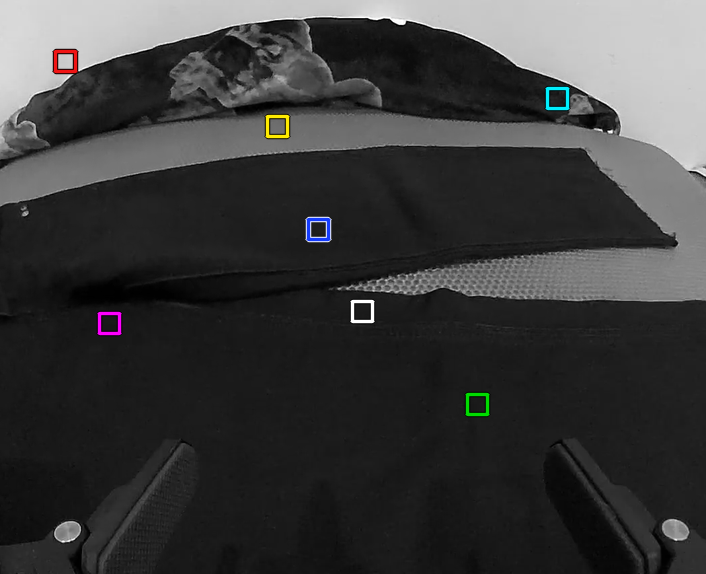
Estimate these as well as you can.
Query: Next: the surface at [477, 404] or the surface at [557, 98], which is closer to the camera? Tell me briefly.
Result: The surface at [477, 404] is closer to the camera.
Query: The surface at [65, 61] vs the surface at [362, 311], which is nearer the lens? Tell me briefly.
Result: I'd say the surface at [362, 311].
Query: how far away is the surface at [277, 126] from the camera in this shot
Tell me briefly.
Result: 0.489 m or so.
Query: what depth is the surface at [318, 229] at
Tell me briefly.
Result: 0.305 m or so.
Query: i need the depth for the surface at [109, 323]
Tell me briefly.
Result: Around 0.230 m.
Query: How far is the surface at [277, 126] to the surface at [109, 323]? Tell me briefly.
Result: Around 0.349 m.
